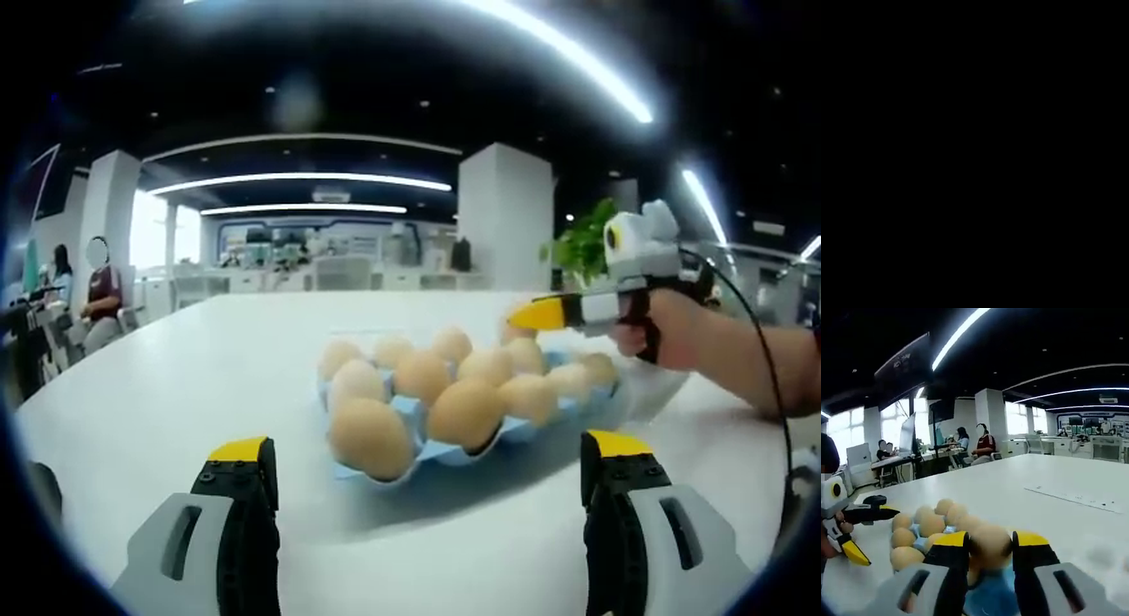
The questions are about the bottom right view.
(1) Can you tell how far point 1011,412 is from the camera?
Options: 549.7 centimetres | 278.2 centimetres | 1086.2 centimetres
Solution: 549.7 centimetres
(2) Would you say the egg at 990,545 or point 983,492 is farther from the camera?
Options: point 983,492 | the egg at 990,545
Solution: point 983,492
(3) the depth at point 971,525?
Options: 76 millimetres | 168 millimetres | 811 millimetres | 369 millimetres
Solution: 168 millimetres
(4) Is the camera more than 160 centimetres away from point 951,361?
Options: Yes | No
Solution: Yes
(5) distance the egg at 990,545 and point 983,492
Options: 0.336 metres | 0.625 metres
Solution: 0.336 metres
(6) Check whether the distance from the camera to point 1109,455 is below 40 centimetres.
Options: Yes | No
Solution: No
